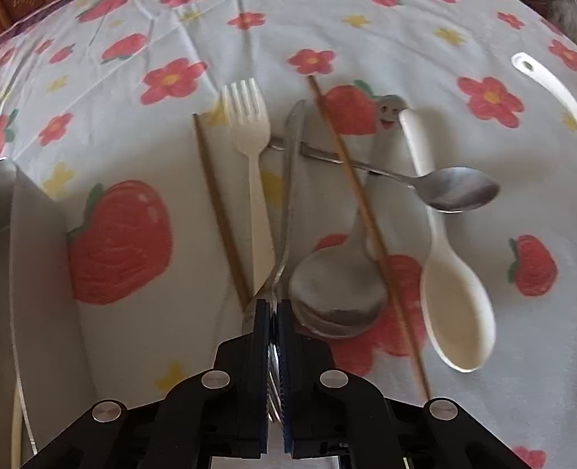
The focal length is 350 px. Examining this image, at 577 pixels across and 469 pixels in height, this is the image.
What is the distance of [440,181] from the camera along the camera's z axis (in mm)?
168

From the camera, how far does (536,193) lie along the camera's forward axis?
0.174 m

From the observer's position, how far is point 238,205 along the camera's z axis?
185 millimetres

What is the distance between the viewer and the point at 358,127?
0.670ft

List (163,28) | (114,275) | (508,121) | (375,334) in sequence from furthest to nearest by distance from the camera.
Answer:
(163,28)
(508,121)
(114,275)
(375,334)

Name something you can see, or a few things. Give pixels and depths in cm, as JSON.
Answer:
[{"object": "large metal spoon", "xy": [339, 292], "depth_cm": 14.2}, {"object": "small metal spoon", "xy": [462, 189], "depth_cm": 16.2}, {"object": "white plastic fork", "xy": [250, 144], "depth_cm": 20.2}, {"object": "cream spoon", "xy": [456, 309], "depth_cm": 13.8}, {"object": "metal fork", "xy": [289, 189], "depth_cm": 18.6}]

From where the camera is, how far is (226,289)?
0.164 meters

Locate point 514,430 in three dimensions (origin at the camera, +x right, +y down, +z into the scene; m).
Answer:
(0.107, 0.092, 0.120)

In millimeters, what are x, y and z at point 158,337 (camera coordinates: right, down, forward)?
(-62, 50, 155)

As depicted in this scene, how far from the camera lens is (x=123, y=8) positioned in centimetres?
33.4

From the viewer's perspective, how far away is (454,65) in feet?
0.754

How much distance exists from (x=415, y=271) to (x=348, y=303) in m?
0.044

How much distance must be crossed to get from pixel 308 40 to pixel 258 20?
0.062 metres

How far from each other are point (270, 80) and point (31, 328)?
212mm

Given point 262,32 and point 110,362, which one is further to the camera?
point 262,32

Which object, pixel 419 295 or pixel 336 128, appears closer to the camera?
pixel 419 295

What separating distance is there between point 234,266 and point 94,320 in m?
0.081

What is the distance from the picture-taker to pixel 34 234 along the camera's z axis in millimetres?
145
